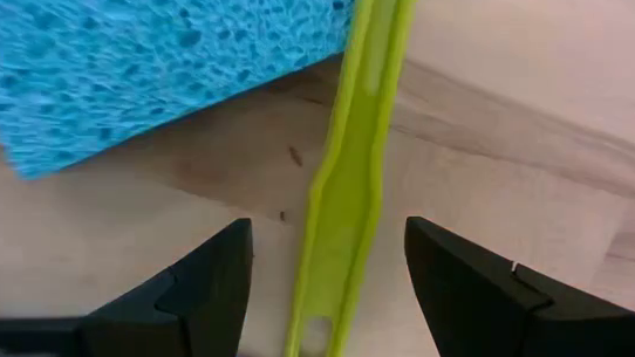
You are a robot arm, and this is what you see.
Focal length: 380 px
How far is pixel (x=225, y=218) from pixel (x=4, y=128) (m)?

0.058 meters

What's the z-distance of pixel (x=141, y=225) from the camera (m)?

0.110 meters

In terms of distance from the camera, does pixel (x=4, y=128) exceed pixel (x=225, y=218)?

nope

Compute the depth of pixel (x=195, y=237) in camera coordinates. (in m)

0.112 meters

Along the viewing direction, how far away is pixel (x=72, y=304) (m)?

0.113 meters

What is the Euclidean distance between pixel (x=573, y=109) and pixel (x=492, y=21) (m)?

0.035 meters

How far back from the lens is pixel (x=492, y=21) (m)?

0.105 meters

